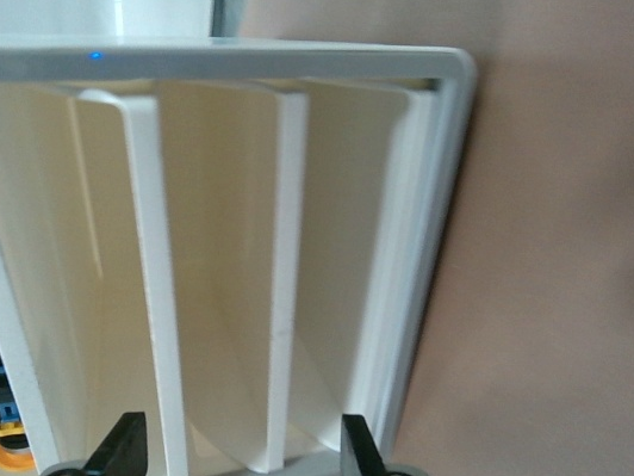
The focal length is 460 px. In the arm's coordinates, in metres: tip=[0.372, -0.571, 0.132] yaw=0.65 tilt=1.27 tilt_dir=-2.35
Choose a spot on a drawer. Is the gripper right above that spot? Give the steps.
Drawer: at (291, 473)
Where the gripper would land: (542, 388)
Error right in the picture ~ -0.128 m
Error up in the picture ~ -0.112 m
Picture right, in the arm's axes = (cos(yaw), sin(yaw)) = (cos(0.65), sin(0.65)) = (0.796, 0.605)
Picture up, in the arm's axes = (-sin(yaw), cos(yaw)) = (-0.605, 0.796)
Move = error right * picture right + error up * picture up = -0.128 * (0.796, 0.605) + (-0.112) * (-0.605, 0.796) = (-0.034, -0.167) m
Target = tip + move = (0.372, -0.571) + (-0.034, -0.167) = (0.338, -0.738) m
Distance to move = sqrt((-0.034)**2 + (-0.167)**2) = 0.170 m
Lined up (within 0.02 m)? 0.170 >= 0.02, so no
